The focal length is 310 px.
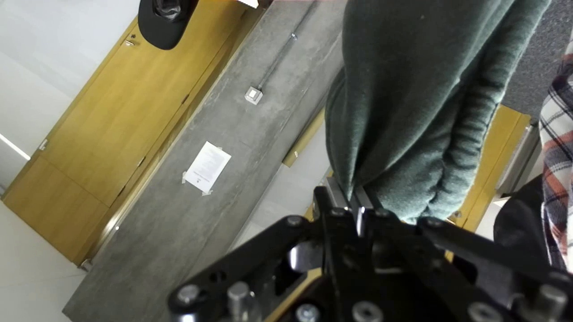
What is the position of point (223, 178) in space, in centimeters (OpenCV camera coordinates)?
(-38.3, 11.6, 201.4)

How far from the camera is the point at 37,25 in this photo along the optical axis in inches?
127.26

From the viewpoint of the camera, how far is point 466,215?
85.67 inches

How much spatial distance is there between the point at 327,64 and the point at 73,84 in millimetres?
2509

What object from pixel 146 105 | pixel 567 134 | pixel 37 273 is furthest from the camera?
pixel 146 105

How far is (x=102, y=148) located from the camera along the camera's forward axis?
2.734 m

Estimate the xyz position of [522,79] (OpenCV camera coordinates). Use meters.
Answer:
(1.563, -0.529, 1.998)

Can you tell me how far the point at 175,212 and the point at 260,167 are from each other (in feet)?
2.053

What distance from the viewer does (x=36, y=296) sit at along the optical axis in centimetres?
199.2

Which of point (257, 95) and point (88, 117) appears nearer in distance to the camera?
point (257, 95)

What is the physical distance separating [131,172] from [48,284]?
38.24 inches

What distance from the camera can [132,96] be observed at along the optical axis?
2.808 metres

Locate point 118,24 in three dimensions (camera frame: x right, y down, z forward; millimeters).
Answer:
(-1645, -1373, 3087)

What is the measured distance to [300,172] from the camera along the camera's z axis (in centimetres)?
247.0

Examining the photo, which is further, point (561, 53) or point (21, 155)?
point (21, 155)

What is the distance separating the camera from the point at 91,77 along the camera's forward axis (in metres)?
2.924

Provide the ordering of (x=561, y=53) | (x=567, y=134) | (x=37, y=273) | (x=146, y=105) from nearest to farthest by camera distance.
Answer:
(x=567, y=134), (x=561, y=53), (x=37, y=273), (x=146, y=105)

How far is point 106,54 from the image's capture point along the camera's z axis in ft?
9.946

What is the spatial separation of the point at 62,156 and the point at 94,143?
0.322m

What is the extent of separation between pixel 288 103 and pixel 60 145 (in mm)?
2210

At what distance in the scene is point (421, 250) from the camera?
9.9 cm

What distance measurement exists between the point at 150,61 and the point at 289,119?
1.630m

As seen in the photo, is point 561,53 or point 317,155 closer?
point 561,53
